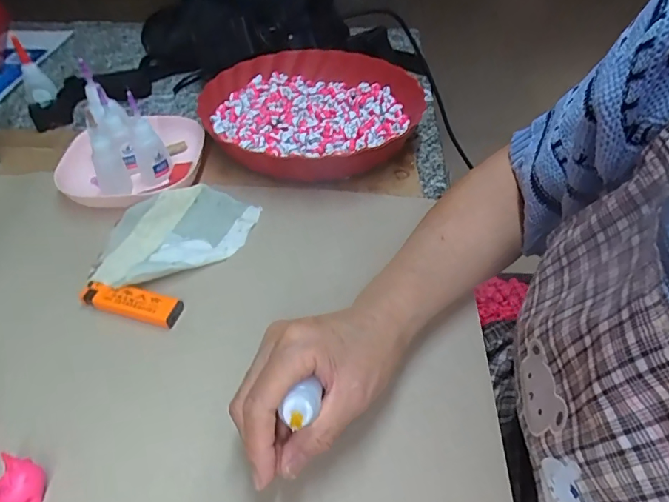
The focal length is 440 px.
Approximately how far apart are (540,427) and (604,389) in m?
0.06

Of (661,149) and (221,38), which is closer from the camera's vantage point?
(661,149)

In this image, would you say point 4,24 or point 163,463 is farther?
point 4,24

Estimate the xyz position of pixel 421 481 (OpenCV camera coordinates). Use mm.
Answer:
(54, 144, 277)

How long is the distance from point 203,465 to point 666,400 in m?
0.25

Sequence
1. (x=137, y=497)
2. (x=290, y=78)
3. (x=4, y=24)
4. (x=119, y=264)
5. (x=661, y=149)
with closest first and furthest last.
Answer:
(x=661, y=149) < (x=137, y=497) < (x=119, y=264) < (x=290, y=78) < (x=4, y=24)

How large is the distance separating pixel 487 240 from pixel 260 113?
31.5 cm

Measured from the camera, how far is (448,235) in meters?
0.35

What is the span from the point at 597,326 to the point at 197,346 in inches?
10.28

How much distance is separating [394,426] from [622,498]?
140mm

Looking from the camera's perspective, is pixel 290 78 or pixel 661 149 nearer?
pixel 661 149

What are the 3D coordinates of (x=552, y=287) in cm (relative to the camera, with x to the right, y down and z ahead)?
(13.1, 2.2, 26.7)

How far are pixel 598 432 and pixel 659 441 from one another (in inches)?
0.96

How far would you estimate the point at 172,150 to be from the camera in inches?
19.55

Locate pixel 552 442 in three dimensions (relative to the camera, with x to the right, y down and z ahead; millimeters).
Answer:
(110, 96, 223)

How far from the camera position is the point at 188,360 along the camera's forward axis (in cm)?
32.7

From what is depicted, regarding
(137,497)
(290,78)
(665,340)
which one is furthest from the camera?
(290,78)

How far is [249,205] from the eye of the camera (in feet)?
1.43

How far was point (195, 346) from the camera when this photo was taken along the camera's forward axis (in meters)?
0.33

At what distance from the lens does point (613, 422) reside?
0.18 metres

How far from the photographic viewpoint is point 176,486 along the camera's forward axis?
272mm

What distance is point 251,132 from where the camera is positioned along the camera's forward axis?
49.3cm

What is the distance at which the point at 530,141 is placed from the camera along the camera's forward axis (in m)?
0.36
